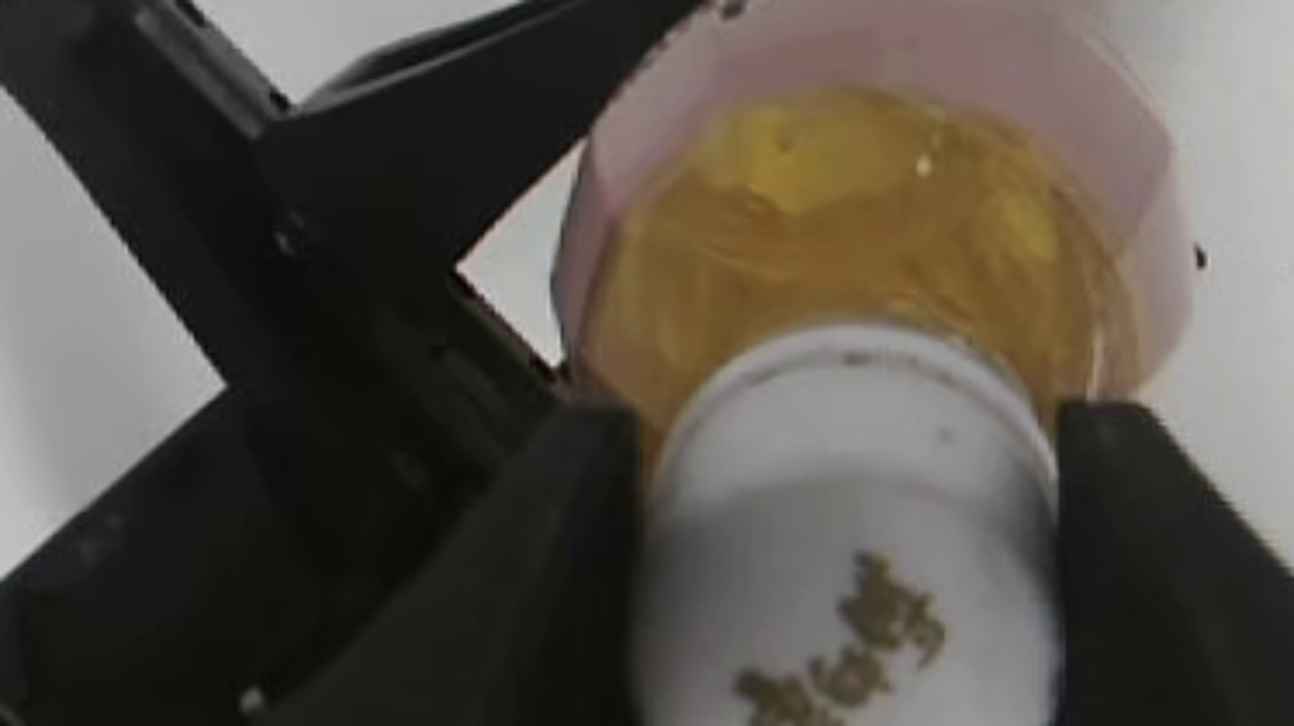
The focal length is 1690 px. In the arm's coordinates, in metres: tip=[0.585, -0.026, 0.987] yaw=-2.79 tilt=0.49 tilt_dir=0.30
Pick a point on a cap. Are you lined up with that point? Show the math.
Cap: at (845, 599)
Going straight down, the gripper lands at: (853, 528)
Offset right in the picture ≈ 0.005 m
Offset up in the picture ≈ 0.001 m
Picture right, in the arm's axes = (cos(yaw), sin(yaw)) = (cos(-2.79), sin(-2.79)) = (-0.939, -0.344)
Picture up, in the arm's axes = (-sin(yaw), cos(yaw)) = (0.344, -0.939)
Move = offset right × picture right + offset up × picture up = 0.005 × (-0.939, -0.344) + 0.001 × (0.344, -0.939) = (-0.004, -0.003) m
Target = tip + move = (0.585, -0.026) + (-0.004, -0.003) = (0.581, -0.029) m
Length of the move = √((-0.004)² + (-0.003)²) = 0.005 m
Lined up (within 0.02 m)? 0.005 < 0.02, so yes
